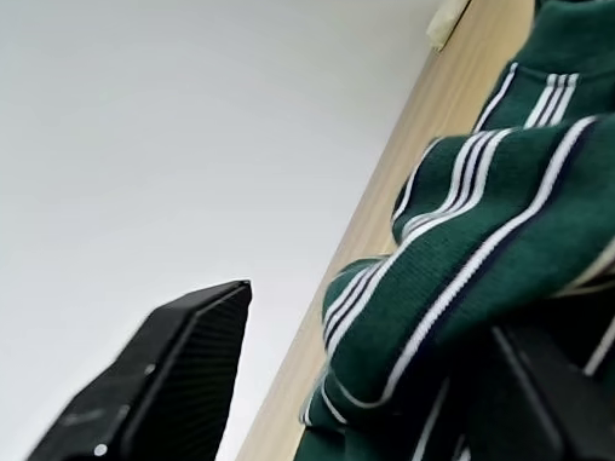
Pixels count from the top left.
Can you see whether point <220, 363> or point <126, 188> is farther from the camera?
It's point <126, 188>.
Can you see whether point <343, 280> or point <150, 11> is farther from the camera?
It's point <150, 11>.
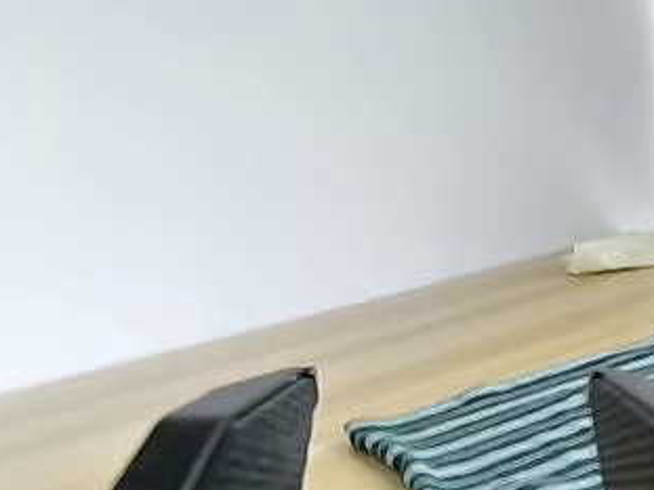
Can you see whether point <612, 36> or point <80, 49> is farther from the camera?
It's point <612, 36>.
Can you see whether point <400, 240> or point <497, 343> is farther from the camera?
It's point <400, 240>.
